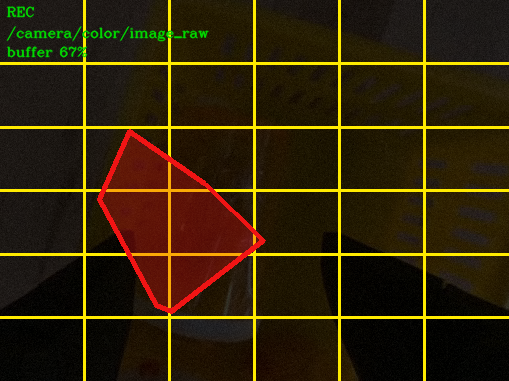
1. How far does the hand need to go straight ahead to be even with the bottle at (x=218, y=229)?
The approach depth from the fingertips to the bottle at (x=218, y=229) is about 0.8 inches.
